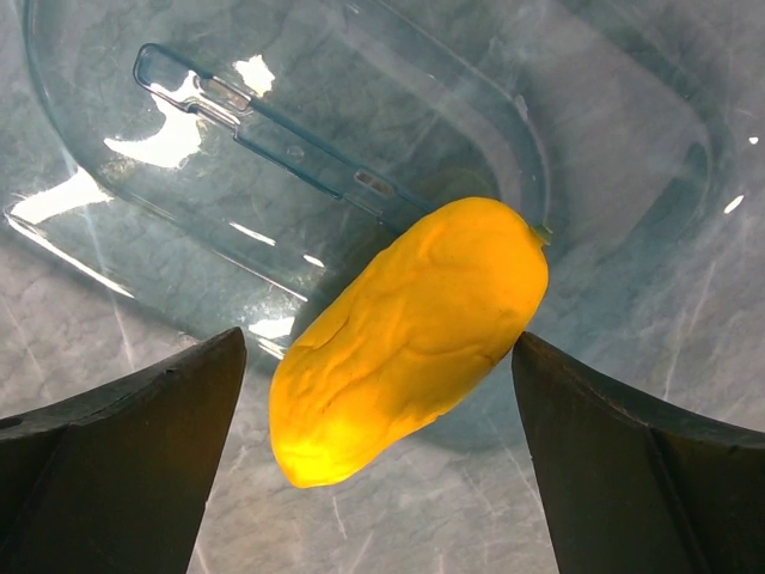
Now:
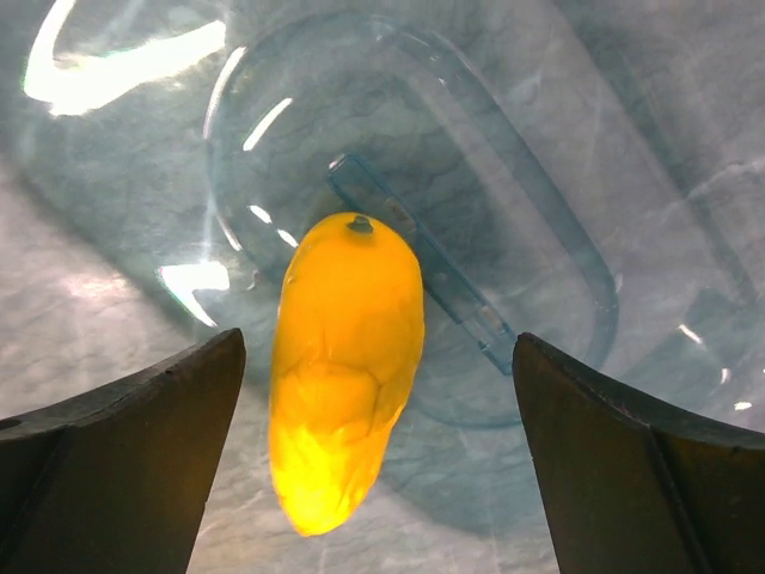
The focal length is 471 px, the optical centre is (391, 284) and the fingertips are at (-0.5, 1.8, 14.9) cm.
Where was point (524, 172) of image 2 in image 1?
[354, 10]
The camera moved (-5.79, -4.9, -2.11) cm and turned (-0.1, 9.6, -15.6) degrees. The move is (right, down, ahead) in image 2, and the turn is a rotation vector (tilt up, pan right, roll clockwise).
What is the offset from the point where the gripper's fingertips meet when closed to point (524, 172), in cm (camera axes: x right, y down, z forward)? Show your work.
Same point in image 1: (354, 10)
Lens distortion: small
Corrected for the turn = (354, 10) rotated by (0.1, -9.6, 15.6) degrees = (351, -6)
Parallax in y = -6 − 172 = -178 px
Pixels from centre = -6 − 284 = -290 px
Depth = (focal length × move down − pixels from centre × move ahead) / parallax = (471 × (-4.9) − (-290) × (-2.11)) / (-178) = (-2307.9 − 611.9) / (-178) = -2919.8 / (-178) = 16.4 cm
Right of the camera = (x − centre x) × depth / focal length = (524 − 391) × 16.4 / 471 = 4.6 cm
Down from the camera = (y − centre y) × depth / focal length = (172 − 284) × 16.4 / 471 = -3.9 cm
From the fingertips = (right, down, depth) − fingertips = (4.6, -3.9, 16.4) − (-0.5, 1.8, 14.9) = (5.1, -5.7, 1.5) cm
Would the fingertips close on that exact spot? no
